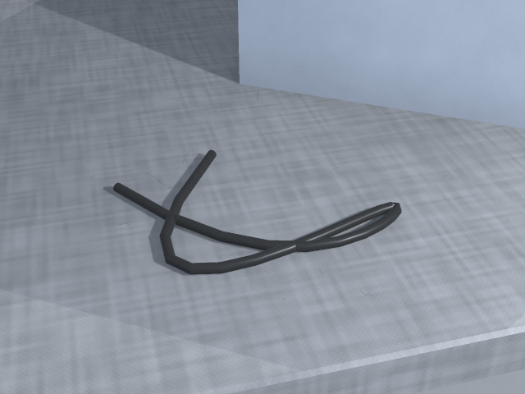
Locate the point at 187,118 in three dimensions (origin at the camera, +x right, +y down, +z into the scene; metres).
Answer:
(-0.051, -0.053, 0.474)

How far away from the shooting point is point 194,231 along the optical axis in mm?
367

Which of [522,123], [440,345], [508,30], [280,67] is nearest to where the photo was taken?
[440,345]

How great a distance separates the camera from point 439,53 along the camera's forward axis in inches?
17.90

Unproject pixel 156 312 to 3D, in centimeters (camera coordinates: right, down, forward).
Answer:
(-4.8, 5.3, 32.1)

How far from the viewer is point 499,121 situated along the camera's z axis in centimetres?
46.5

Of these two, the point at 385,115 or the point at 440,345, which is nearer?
the point at 440,345

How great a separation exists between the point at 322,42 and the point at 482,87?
0.11m

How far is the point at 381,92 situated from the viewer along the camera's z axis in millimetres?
483

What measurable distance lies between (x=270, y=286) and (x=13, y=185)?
0.561ft

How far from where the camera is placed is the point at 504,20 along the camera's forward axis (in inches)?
16.91

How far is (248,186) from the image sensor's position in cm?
40.6

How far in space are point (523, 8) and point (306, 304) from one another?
0.767ft

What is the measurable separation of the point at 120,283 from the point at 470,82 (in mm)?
264

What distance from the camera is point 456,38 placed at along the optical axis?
1.462 feet

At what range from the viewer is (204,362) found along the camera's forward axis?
29.6cm

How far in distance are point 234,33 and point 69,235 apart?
292 mm

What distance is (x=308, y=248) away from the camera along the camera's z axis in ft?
1.16

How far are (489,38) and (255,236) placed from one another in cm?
20.1

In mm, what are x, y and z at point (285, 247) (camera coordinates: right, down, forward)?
(11, 25, 351)

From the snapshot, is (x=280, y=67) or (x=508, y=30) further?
(x=280, y=67)

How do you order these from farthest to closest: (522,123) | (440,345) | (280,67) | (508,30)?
(280,67), (522,123), (508,30), (440,345)

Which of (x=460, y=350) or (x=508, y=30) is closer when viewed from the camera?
(x=460, y=350)
